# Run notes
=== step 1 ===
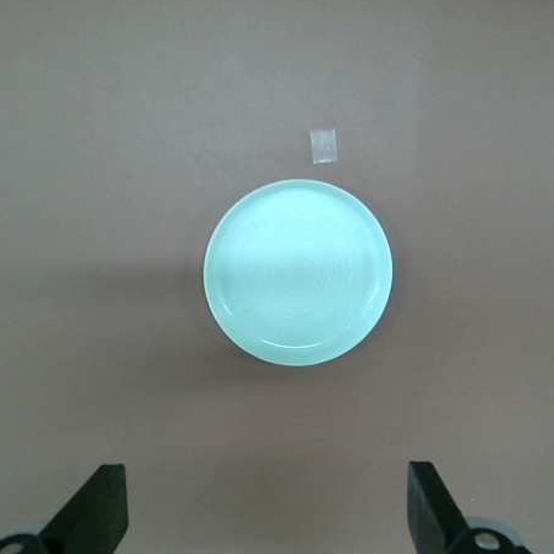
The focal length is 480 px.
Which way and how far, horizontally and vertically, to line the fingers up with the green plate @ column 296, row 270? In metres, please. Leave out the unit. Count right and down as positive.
0.01, -0.06

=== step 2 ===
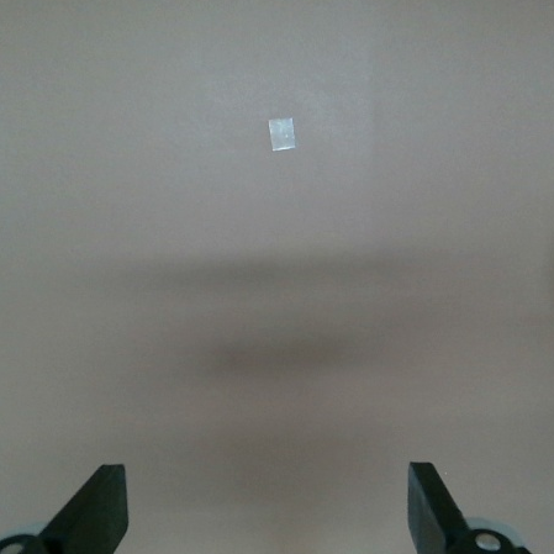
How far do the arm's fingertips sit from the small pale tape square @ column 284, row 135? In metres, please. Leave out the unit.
0.39

